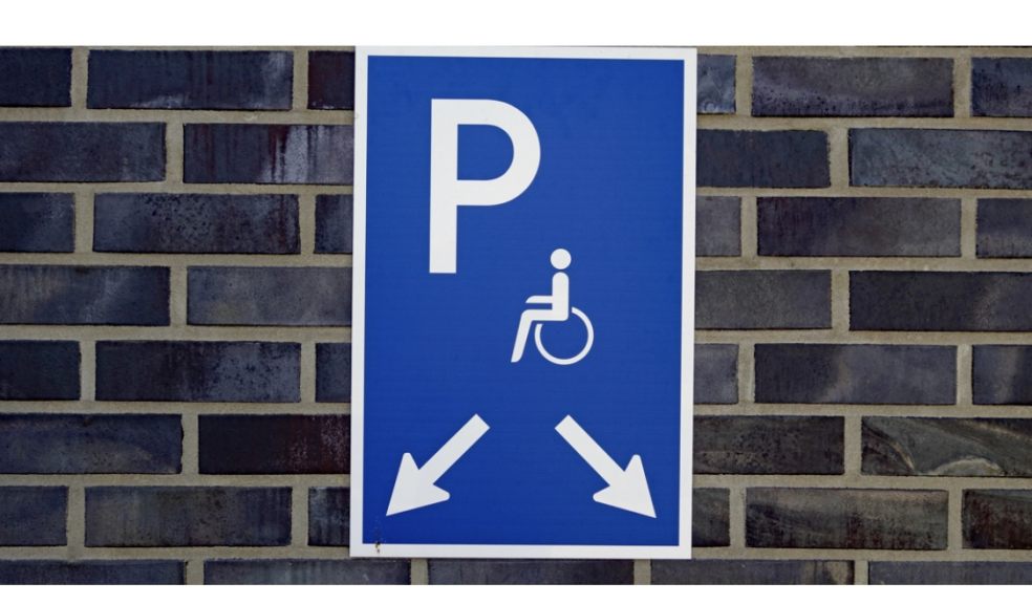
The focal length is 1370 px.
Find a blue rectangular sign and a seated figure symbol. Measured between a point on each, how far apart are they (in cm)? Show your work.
Blue rectangular sign: at (523, 304), depth ≈ 162.9 cm
Seated figure symbol: at (552, 315), depth ≈ 162.9 cm
Gap in the image plane ≈ 3.6 cm
Depth gap = 162.9 − 162.9 = 0.0 cm
Straight-line distance = √(gap in the image plane² + depth gap²) = √(3.6² + 0.0²) = 3.6 cm
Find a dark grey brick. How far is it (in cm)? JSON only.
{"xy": [859, 227], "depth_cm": 163.3}
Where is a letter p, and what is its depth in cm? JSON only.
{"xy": [472, 189], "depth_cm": 162.3}
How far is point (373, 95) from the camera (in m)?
1.625
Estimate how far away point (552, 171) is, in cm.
162.5
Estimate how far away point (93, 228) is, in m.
1.633
